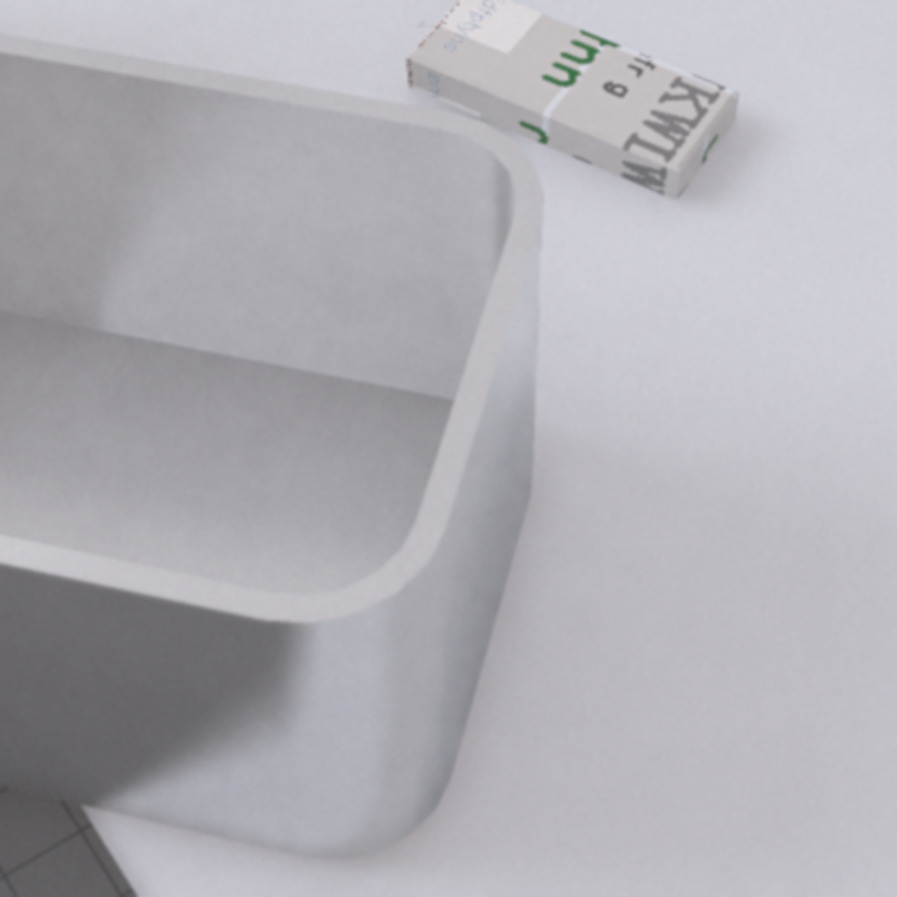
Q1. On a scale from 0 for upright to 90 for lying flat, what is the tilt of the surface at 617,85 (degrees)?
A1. 90°

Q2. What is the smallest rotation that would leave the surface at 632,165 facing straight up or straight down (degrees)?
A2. 90°

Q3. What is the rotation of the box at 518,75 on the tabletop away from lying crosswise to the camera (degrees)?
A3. 32°

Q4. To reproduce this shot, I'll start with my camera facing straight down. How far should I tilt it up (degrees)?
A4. 36°

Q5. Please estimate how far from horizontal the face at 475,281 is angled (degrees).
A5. 90°

